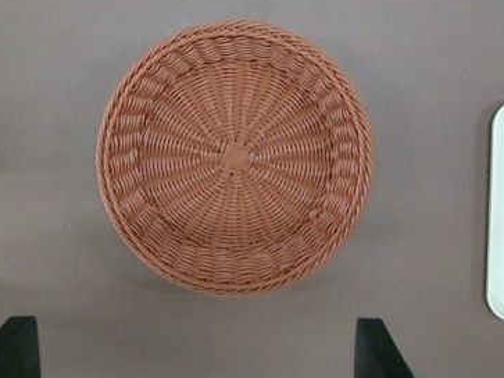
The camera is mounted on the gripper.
jaw tips to the bare basket at (235, 156) forward along the gripper's pointing direction: 449 mm
the bare basket at (235, 156) offset left or right of the jaws: Right 8 mm
